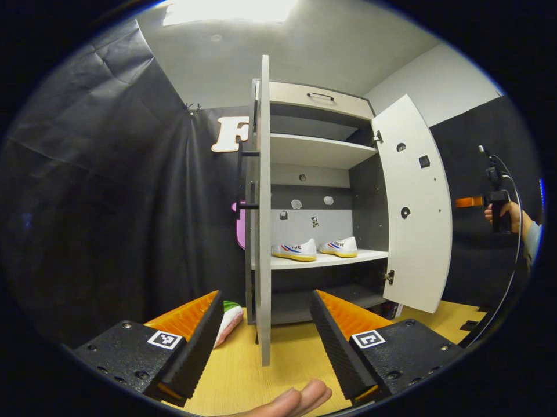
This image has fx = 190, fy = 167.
Query: Roughly how much farther back than the spot at <420, 236> is the spot at <230, 120>?
Result: Around 56.5 centimetres
Query: So how far away from us is the spot at <413, 293> in this picture?
Result: Around 38.6 centimetres
Query: Please tell me the depth of the spot at <112, 219> as seen from the camera.
Result: Around 37.7 centimetres
Query: the depth at the spot at <188, 289>?
Result: Around 74.9 centimetres
Query: Length of the straight line joining the spot at <413, 293> and the spot at <230, 120>?
Result: Around 127.1 centimetres
